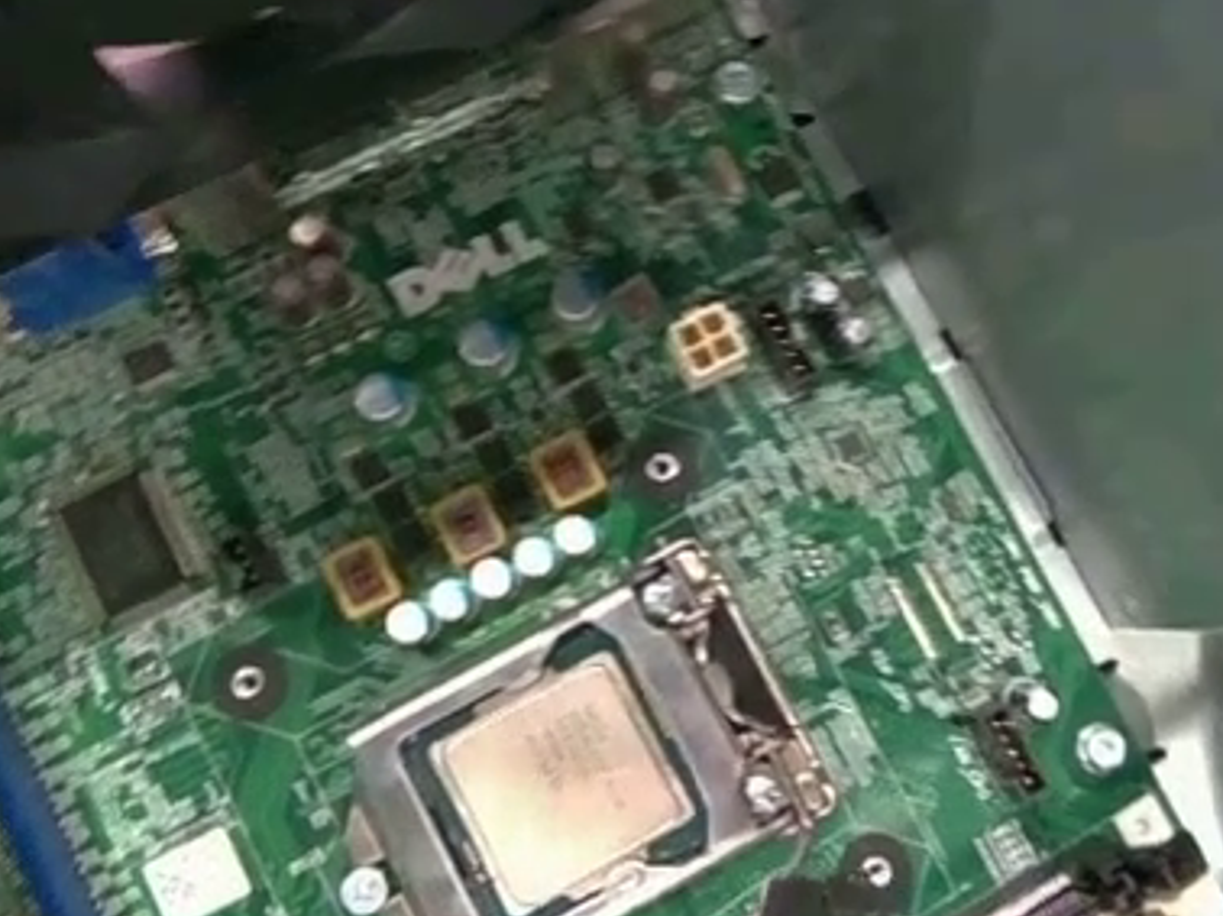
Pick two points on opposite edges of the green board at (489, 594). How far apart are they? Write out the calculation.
True size ≈ 15.9 cm
Endpoints: (43, 779), (946, 406)
Apparent size = √((946 − 43)² + (779 − 406)²) = 977 px
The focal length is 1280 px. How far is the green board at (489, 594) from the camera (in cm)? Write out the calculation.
Depth = focal length × true size ÷ apparent size = 1280 × 15.9 ÷ 977 = 20.8 cm
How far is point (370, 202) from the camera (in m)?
0.220
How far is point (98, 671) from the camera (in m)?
0.203
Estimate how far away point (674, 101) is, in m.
0.226
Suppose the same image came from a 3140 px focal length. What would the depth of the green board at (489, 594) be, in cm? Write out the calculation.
Depth = focal length × true size ÷ apparent size = 3140 × 15.9 ÷ 977 = 51.1 cm
